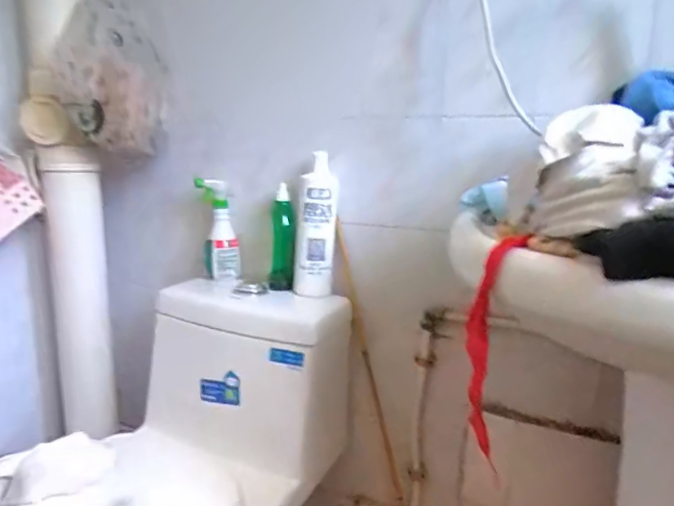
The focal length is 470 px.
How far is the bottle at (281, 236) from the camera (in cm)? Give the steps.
Edges: (285, 183), (280, 290)
Physical size ≈ 21.5 cm
Apparent size = sqrt((285 - 280)^2 + (290 - 183)^2) = 107 px
Depth = focal length * physical size / apparent size = 470 * 21.5 / 107 = 94.4 cm
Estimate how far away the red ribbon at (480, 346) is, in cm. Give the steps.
Edges: (520, 235), (481, 452)
Physical size ≈ 21.3 cm
Apparent size = sqrt((520 - 481)^2 + (452 - 235)^2) = 220 px
Depth = focal length * physical size / apparent size = 470 * 21.3 / 220 = 45.5 cm
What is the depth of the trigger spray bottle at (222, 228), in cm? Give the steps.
Edges: (211, 179), (224, 280)
Physical size ≈ 21.7 cm
Apparent size = sqrt((224 - 211)^2 + (280 - 179)^2) = 102 px
Depth = focal length * physical size / apparent size = 470 * 21.7 / 102 = 100.0 cm
